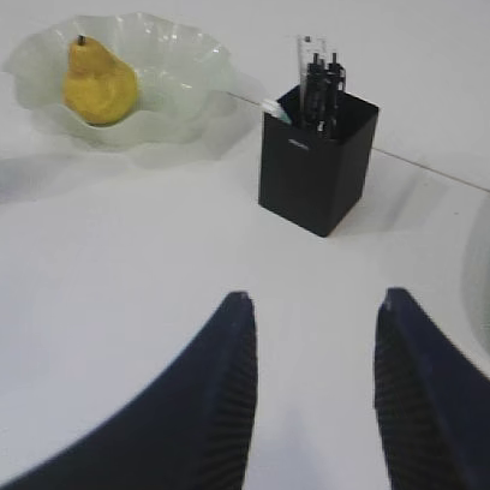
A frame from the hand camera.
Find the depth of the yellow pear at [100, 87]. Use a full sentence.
The range from the camera to the yellow pear at [100, 87] is 565 mm.

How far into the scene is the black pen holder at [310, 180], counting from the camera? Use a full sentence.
The camera depth at the black pen holder at [310, 180] is 483 mm.

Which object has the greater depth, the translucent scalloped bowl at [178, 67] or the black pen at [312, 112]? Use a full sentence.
Between the translucent scalloped bowl at [178, 67] and the black pen at [312, 112], the object deeper in the scene is the translucent scalloped bowl.

